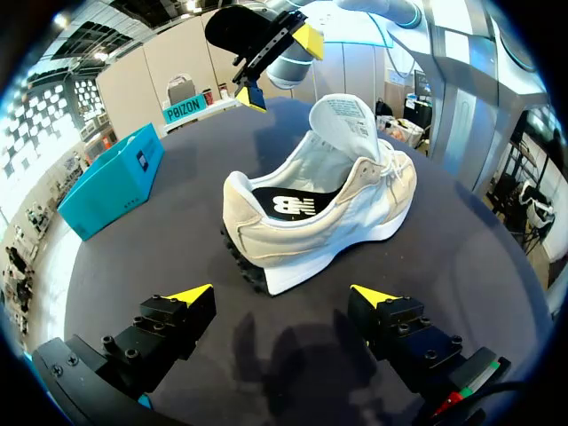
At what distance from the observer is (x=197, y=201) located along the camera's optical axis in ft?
1.075

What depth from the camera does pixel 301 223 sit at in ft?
0.479

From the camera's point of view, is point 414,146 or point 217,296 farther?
point 414,146

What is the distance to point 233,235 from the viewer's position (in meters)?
0.151

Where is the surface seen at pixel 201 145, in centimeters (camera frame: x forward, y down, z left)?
(53.4, -22.9, 25.9)

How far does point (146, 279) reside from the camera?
22.1 centimetres

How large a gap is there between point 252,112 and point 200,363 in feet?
2.826

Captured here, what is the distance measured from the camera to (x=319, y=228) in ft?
0.490

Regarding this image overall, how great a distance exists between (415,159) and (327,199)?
29.7cm

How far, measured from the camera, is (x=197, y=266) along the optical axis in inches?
9.01

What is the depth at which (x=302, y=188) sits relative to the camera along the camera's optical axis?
21.0 cm

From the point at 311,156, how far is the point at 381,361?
0.227 m

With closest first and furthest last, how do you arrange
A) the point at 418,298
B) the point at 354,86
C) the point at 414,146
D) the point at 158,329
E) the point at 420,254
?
the point at 158,329, the point at 418,298, the point at 420,254, the point at 414,146, the point at 354,86

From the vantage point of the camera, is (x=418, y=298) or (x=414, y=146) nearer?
(x=418, y=298)

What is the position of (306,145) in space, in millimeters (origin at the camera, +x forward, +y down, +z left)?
(188, -76, -26)

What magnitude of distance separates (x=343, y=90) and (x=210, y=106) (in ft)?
5.663

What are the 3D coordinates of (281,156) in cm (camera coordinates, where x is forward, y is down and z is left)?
(39.3, -13.1, 0.2)

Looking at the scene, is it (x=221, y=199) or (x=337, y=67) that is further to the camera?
(x=337, y=67)

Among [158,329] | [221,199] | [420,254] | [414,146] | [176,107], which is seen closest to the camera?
[158,329]

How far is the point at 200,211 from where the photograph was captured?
307 millimetres

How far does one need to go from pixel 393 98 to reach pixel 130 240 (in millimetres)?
3153

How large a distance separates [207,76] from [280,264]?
227.4 centimetres

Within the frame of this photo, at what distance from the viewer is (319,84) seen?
1.885 m
